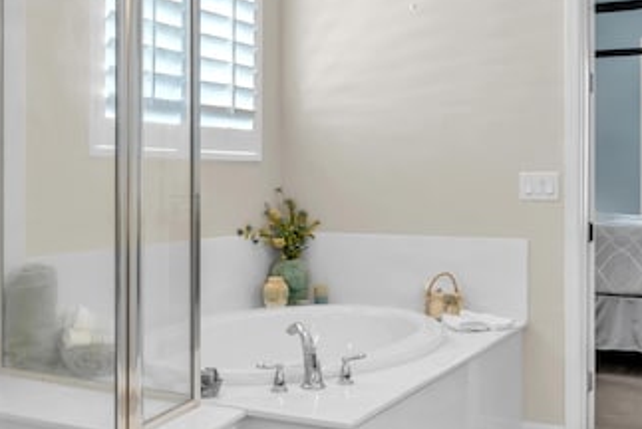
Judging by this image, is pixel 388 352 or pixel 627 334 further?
pixel 627 334

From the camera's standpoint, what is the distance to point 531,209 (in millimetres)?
3607

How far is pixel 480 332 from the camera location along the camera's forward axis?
338 centimetres

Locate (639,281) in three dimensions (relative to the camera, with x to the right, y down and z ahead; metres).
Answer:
(1.68, 0.35, 4.73)

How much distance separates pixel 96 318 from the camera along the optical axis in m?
2.00

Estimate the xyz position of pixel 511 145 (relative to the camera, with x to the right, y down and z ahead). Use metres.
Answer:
(0.78, -0.28, 3.65)

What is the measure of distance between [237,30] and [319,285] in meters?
1.19

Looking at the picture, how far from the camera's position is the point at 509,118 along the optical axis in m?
3.65

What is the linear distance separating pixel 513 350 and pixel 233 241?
126cm

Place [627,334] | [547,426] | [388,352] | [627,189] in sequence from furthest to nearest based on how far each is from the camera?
[627,189] > [627,334] > [547,426] > [388,352]

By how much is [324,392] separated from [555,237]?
1.47m

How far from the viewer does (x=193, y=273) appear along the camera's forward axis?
228 centimetres

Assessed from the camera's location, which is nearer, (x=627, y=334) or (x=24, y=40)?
(x=24, y=40)

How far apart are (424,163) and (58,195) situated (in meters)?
2.20

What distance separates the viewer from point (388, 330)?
3.63 metres

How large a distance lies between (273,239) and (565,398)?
141cm

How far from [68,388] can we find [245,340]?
162cm

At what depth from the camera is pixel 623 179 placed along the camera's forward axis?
731cm

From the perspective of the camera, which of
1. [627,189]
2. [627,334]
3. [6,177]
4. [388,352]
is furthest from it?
[627,189]

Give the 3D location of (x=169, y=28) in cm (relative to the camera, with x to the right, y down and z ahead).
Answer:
(-37, -45, 217)

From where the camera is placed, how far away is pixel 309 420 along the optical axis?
2.21 m

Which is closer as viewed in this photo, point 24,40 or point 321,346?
point 24,40

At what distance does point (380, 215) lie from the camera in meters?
3.97
